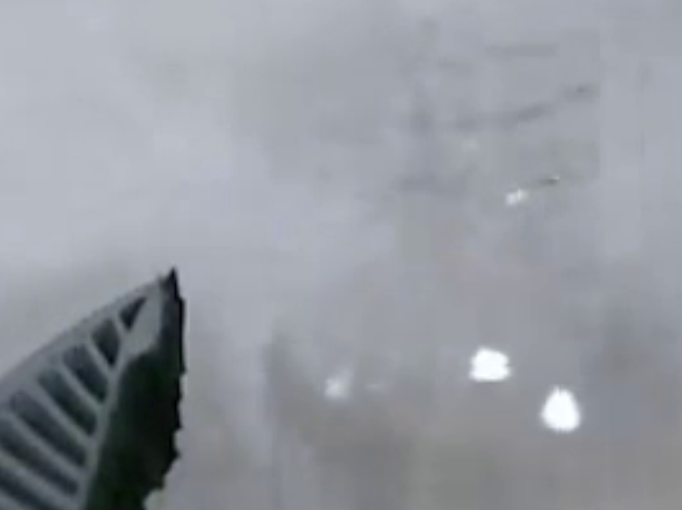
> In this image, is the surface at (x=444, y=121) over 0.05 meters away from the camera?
Yes
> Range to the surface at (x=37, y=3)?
About 0.13 meters
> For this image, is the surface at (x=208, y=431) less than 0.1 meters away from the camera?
No
